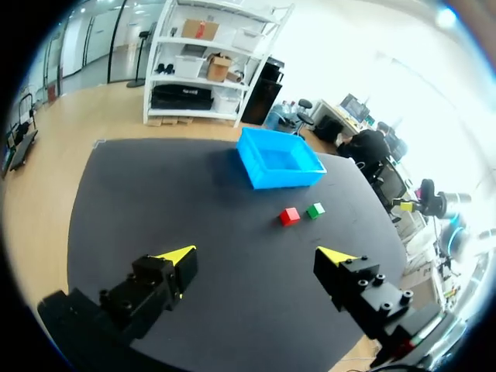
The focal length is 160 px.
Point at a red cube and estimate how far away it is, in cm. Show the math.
Location: (290, 217)
Edges: (280, 219), (298, 213)
Span in the image = √((298 − 280)² + (219 − 213)²) = 19 px
Actual span ≈ 4.2 cm
Distance from the camera = focal length × actual span ÷ span in the image = 160 × 4.2 ÷ 19 = 35.4 cm
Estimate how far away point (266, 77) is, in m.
1.69
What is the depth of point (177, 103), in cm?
141.6
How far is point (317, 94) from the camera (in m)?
2.26
